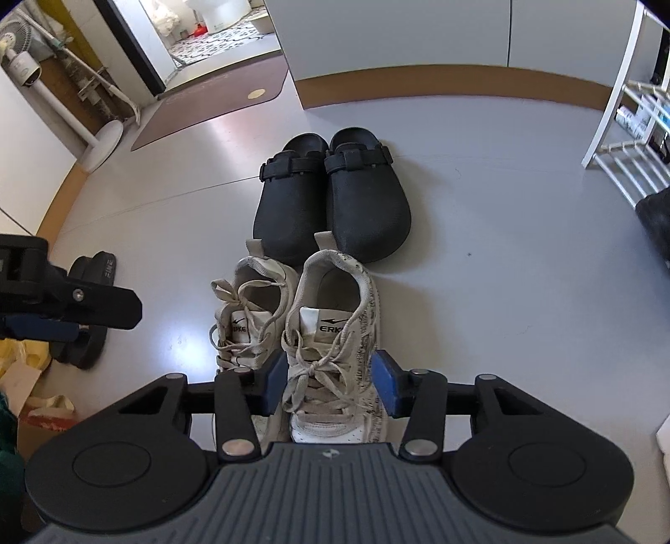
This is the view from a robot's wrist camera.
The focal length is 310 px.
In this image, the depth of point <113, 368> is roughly 48.3 centimeters.
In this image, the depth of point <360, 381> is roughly 31.2 centimeters.
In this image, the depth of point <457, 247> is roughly 44.1 centimeters.
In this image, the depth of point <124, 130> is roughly 101.3 centimeters.
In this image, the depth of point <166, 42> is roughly 178.2 centimeters.
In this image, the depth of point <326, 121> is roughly 65.2 centimeters.
